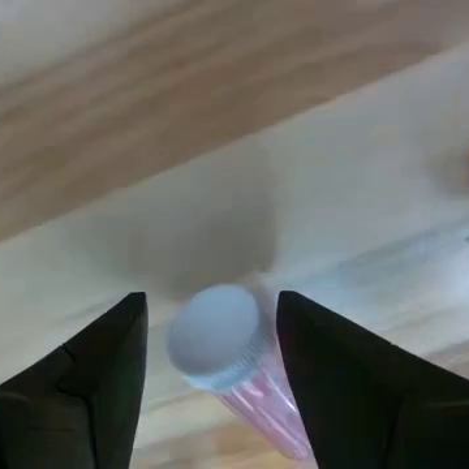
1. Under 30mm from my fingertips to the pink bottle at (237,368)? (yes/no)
yes
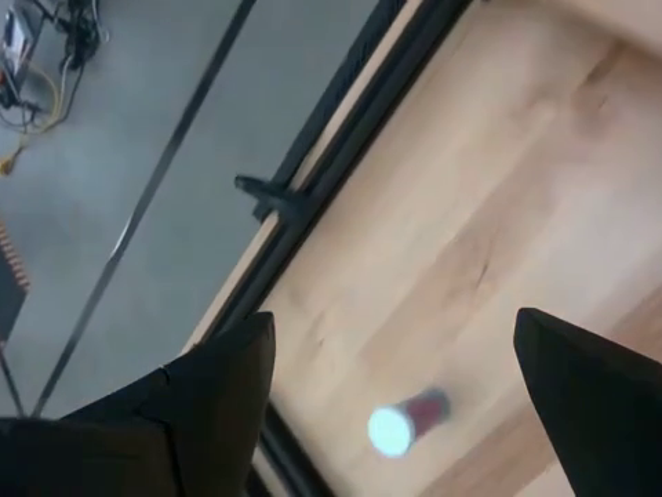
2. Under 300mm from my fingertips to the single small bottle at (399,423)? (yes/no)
yes
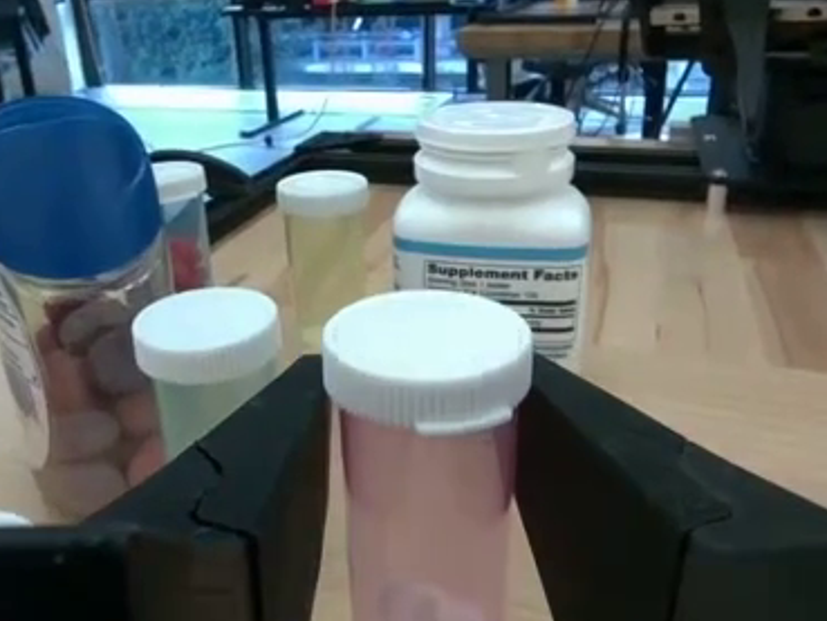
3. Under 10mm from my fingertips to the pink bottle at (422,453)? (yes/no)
no
